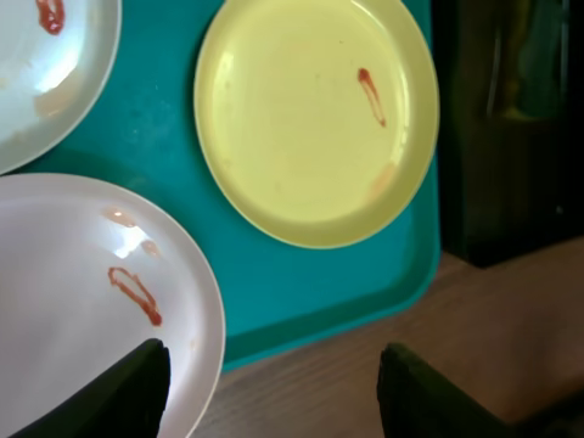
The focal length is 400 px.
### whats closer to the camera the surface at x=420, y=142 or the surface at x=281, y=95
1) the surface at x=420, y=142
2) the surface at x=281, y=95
2

